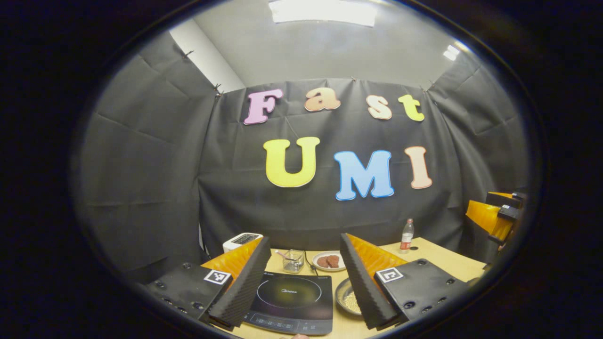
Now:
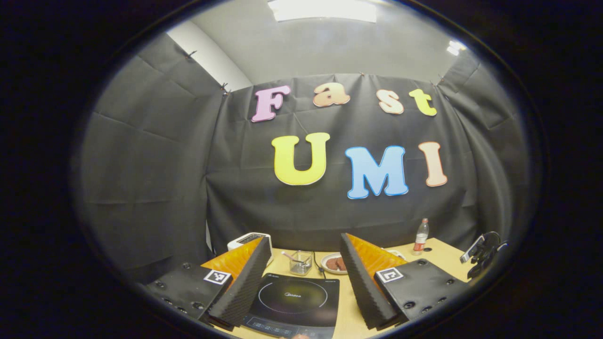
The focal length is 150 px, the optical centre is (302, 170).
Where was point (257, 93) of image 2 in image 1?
[250, 96]
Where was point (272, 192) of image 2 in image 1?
[264, 194]
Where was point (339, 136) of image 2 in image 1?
[329, 141]
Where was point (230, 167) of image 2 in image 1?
[222, 169]
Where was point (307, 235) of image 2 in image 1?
[298, 234]
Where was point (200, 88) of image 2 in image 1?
[194, 89]
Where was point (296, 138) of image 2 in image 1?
[287, 142]
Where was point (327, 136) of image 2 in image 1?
[317, 140]
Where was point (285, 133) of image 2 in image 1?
[277, 136]
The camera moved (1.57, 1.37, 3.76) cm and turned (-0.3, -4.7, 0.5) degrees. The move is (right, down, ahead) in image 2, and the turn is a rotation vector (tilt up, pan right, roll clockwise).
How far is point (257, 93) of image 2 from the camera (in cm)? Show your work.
In image 1: (250, 96)
Lens distortion: too large to triangulate
Estimated depth ≈ 103.9 cm
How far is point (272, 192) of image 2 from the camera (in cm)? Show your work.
In image 1: (264, 194)
Lens distortion: small
With the camera's turn undone = (264, 194) rotated by (0.3, 4.7, -0.5) degrees = (277, 193)
Disparity in x = 277 - 272 = 5 px, too small to triangulate
Estimated depth ≈ 85.9 cm
